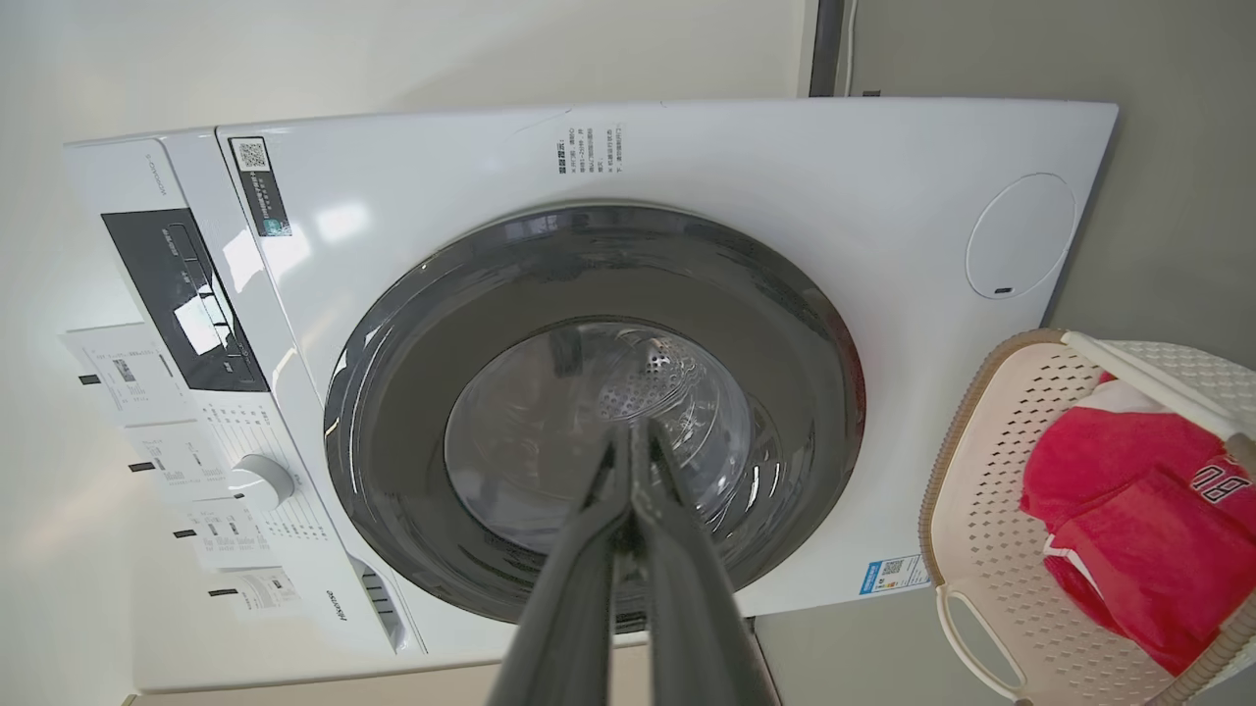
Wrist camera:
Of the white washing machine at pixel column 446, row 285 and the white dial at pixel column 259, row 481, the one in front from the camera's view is the white washing machine.
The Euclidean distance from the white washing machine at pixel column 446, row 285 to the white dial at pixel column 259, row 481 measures 31.3 cm.
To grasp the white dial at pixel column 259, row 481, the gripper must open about 5.6 cm.
